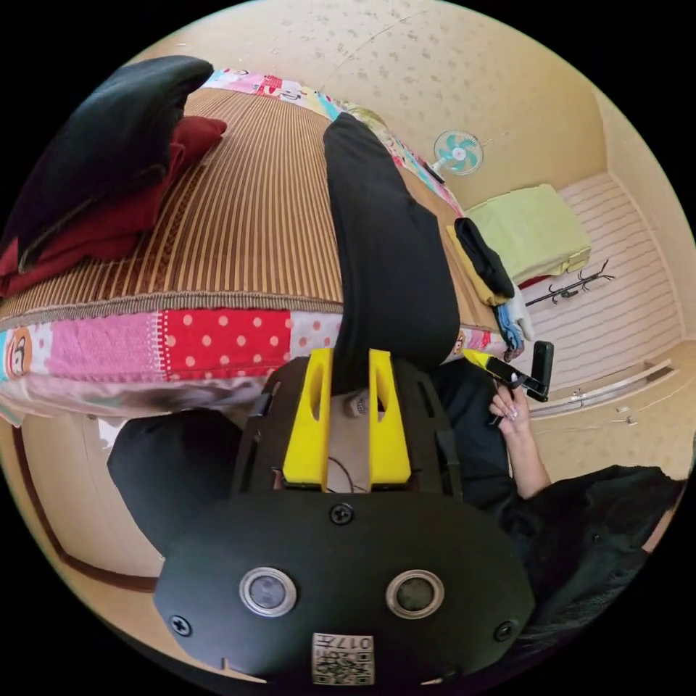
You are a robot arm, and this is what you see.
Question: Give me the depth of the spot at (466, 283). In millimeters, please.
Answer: Roughly 651 mm

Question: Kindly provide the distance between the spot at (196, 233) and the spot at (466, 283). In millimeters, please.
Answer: Roughly 780 mm

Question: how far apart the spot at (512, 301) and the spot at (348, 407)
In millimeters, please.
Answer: Roughly 943 mm

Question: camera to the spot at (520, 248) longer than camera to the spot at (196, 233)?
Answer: Yes

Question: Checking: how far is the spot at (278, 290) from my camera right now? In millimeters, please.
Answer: Roughly 221 mm

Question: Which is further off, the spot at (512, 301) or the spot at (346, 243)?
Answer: The spot at (512, 301)

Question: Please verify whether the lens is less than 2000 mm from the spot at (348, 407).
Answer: Yes

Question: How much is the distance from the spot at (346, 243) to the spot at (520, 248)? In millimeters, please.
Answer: Roughly 2424 mm

